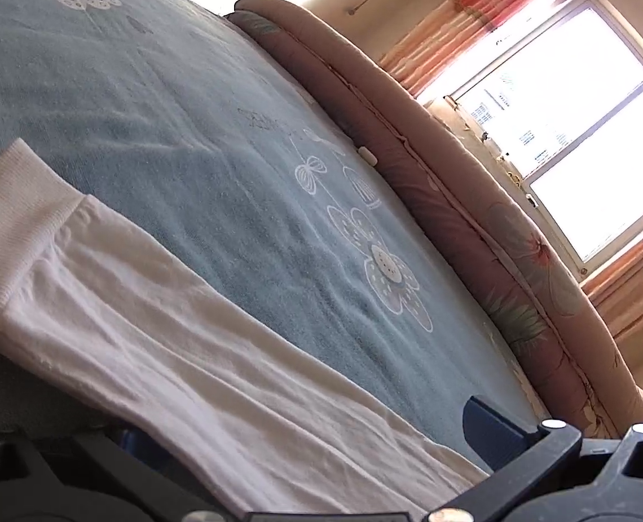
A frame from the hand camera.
From the lens, the surface at column 469, row 136 is about 7.7 ft away.
From the viewpoint of this photo, the surface at column 163, row 333 is 0.5 ft away.
Weighing the surface at column 573, row 27 against the surface at column 452, row 419 for camera distance, the nearer is the surface at column 452, row 419.
Comparing the surface at column 483, row 152 with the surface at column 9, row 245, the nearer to the camera is the surface at column 9, row 245.
